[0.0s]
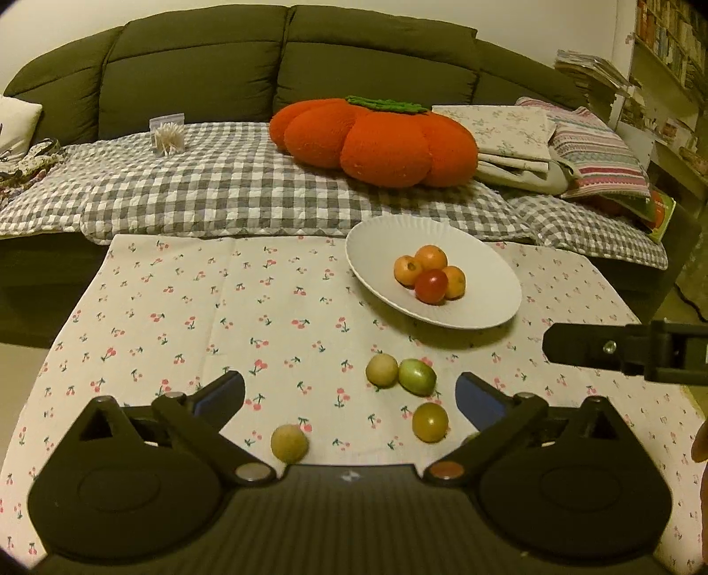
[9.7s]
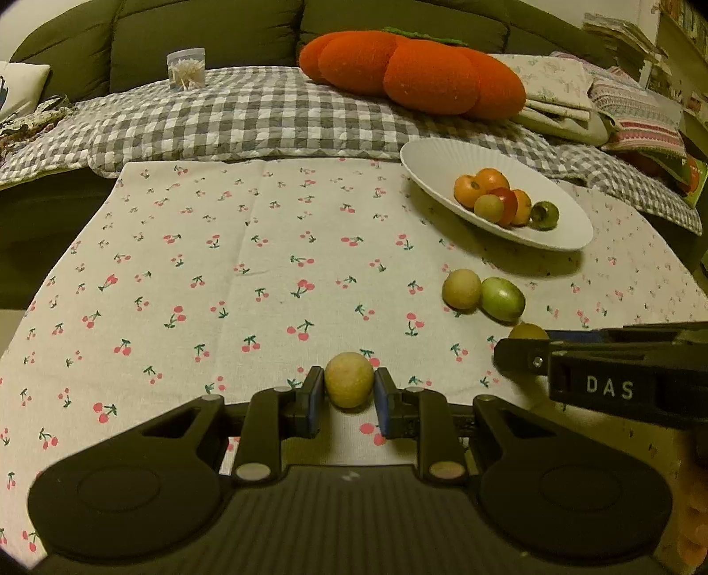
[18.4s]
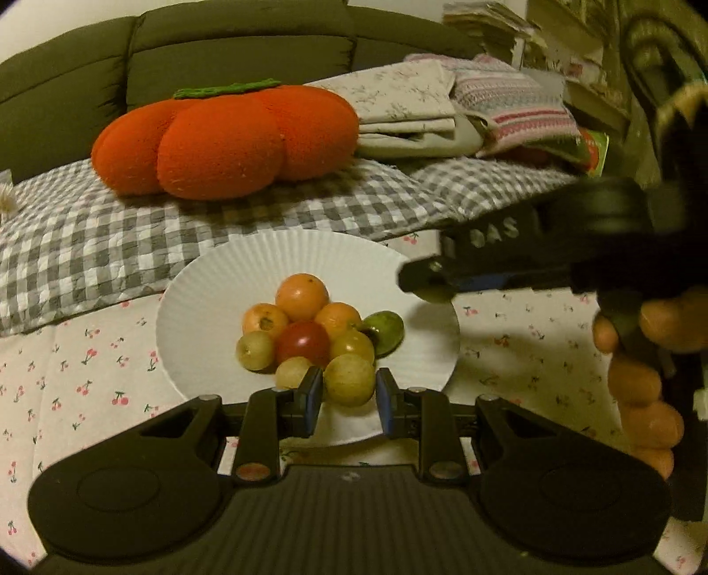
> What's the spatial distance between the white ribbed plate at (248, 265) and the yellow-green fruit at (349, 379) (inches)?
6.4 in.
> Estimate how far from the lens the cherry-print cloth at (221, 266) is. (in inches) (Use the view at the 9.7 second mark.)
8.9 in.
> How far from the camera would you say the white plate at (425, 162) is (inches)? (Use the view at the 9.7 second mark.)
12.4 in.
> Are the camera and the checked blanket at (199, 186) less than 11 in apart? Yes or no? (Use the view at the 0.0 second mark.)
No.
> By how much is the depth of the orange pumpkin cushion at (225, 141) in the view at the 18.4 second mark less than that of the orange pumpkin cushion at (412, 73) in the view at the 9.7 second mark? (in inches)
2.5 in.
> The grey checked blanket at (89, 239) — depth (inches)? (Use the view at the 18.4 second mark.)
9.9 in.
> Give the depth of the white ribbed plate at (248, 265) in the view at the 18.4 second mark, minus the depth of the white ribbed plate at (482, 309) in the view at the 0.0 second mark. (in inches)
-2.6 in.
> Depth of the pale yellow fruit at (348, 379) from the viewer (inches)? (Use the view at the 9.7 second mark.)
5.7 in.
